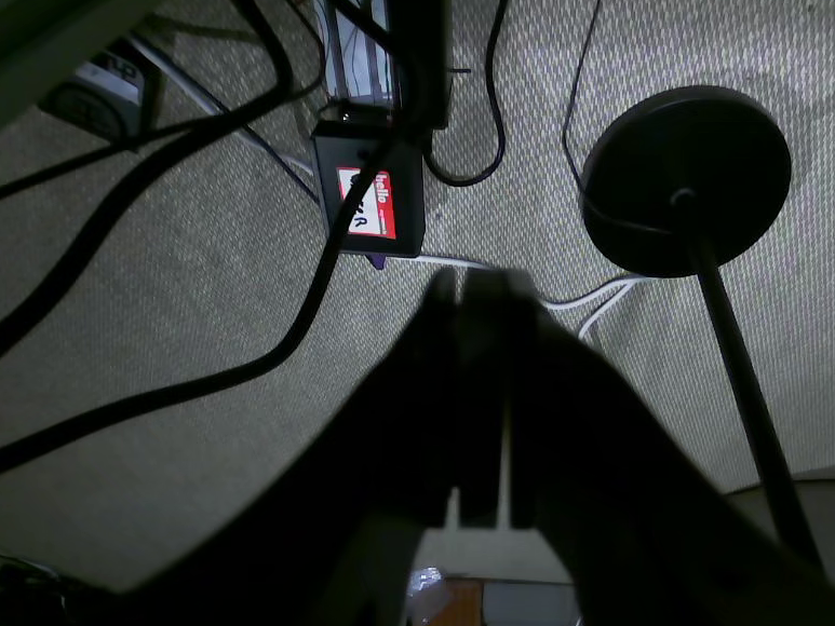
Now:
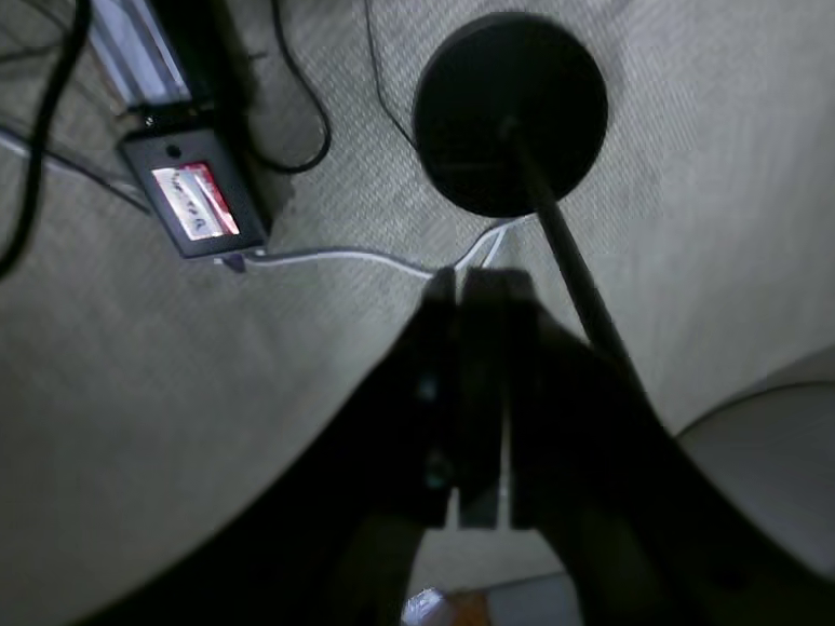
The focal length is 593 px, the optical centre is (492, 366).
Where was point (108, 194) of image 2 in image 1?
[273, 163]
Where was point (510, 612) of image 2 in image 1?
[502, 609]
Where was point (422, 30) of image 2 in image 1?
[629, 84]
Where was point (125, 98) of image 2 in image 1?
[331, 91]
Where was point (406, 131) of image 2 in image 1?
[577, 171]
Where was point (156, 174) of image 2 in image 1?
[340, 171]
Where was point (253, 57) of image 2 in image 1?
[454, 71]
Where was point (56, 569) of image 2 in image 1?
[103, 466]
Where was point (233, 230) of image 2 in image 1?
[391, 234]
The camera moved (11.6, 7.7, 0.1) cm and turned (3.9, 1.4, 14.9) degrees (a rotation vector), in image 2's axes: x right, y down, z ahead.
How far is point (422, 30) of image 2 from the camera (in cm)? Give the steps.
Same point in image 1: (629, 84)
Lens distortion: small
With the camera's turn undone = (629, 84) rotated by (-3.9, -1.4, -14.9) degrees = (541, 110)
Disparity in x = 541 - 422 = 119 px
Pixels from centre = 541 - 492 = 49 px
Depth = (focal length · move right - pixels from centre · move ahead) / disparity = (593 · 11.6 - 49 · 0.1) / 119 = (6878.8 - 4.9) / 119 = 6873.9 / 119 = 57.8 cm
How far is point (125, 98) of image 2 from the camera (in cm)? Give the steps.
Same point in image 1: (331, 91)
Lens distortion: small
With the camera's turn undone = (331, 91) rotated by (-3.9, -1.4, -14.9) degrees = (261, 187)
Disparity in x = 261 - 125 = 136 px
Pixels from centre = 261 - 492 = -231 px
Depth = (focal length · move right - pixels from centre · move ahead) / disparity = (593 · 11.6 - (-231) · 0.1) / 136 = (6878.8 - (-23.1)) / 136 = 6901.9 / 136 = 50.7 cm
